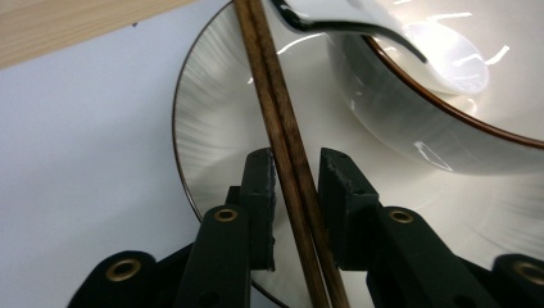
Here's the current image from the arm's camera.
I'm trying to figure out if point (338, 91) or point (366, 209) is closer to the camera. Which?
Point (366, 209).
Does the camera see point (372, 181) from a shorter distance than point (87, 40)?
Yes.
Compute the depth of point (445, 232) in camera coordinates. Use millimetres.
123 mm.
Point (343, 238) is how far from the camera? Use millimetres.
76 mm.
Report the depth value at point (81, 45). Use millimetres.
163 mm.
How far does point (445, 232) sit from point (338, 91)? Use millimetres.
84 mm.
